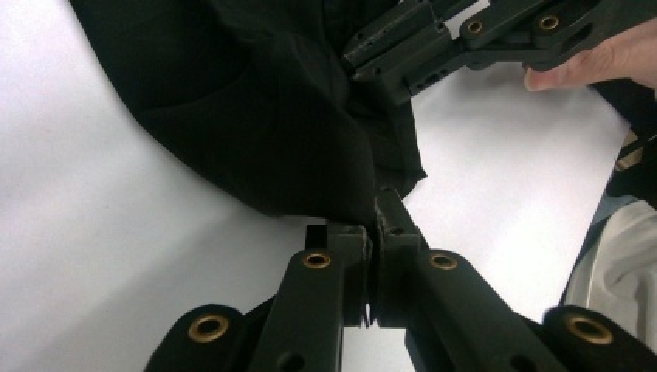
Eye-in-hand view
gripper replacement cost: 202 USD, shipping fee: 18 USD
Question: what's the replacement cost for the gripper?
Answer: The gripper replacement cost is 202 USD.

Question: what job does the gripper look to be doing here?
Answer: It looks like it's handling a piece of cloth, possibly folding or straightening it.

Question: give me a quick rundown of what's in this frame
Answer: Two dark grippers with brass-colored fittings are at a piece of black cloth on a white surface, with part of a person's hand at the right.

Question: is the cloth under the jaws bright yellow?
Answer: No, the cloth is black.

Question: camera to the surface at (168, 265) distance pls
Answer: around 4.2 inches

